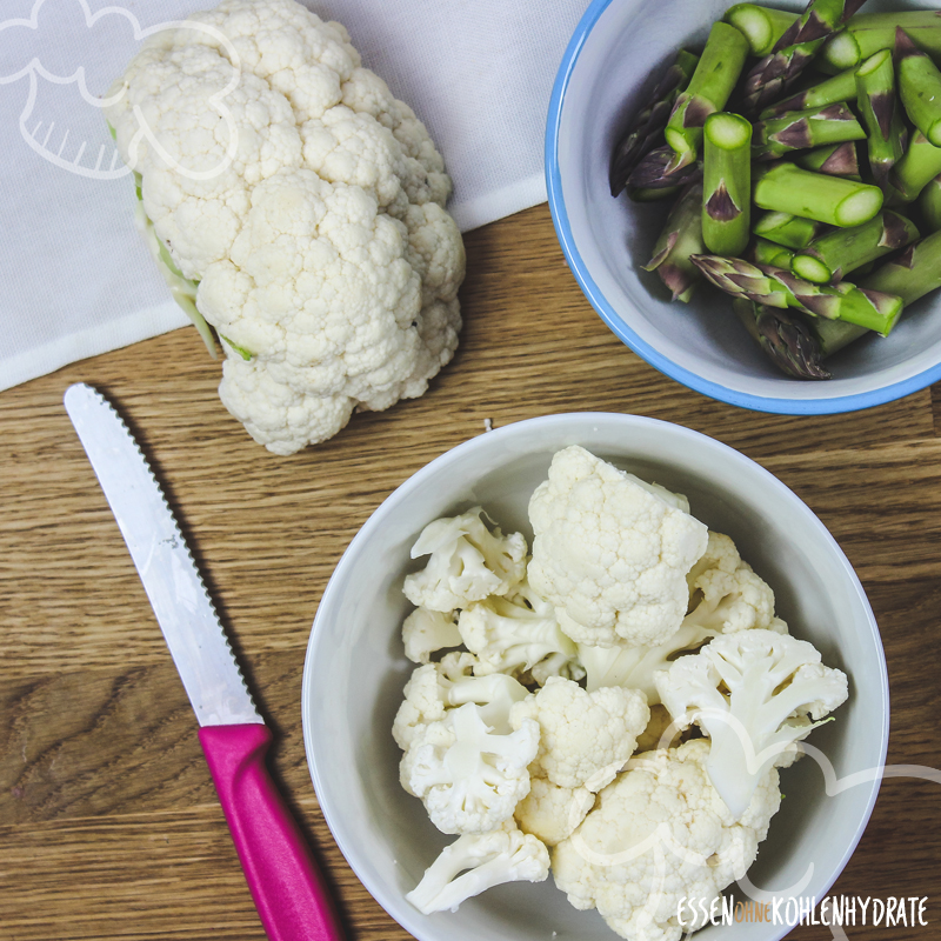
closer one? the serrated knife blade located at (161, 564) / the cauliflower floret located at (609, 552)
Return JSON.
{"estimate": "cauliflower floret"}
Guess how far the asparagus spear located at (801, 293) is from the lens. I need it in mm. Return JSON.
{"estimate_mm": 308}
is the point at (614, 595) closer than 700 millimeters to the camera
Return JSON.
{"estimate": true}
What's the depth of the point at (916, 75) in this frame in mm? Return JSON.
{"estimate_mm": 297}
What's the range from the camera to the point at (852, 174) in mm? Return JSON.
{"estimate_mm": 310}
